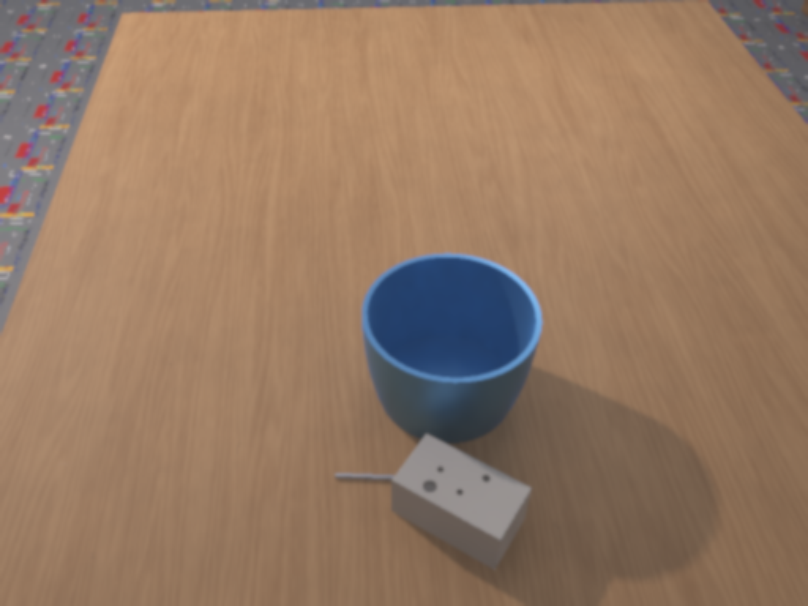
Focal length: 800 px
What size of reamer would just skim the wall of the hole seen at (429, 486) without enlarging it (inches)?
0.5 inches

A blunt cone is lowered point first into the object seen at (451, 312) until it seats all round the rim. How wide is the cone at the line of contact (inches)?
5.9 inches

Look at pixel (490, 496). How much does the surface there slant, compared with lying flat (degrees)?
0°

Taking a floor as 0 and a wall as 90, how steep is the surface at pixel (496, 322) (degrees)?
81°

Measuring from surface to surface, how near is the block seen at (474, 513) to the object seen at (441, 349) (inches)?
0.6 inches

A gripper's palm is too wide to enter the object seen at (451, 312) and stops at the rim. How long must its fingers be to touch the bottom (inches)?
3.8 inches

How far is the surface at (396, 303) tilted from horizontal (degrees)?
84°

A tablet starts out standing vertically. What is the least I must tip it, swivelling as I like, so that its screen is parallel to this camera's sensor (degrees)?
45°

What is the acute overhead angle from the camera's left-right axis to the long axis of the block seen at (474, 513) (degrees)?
32°

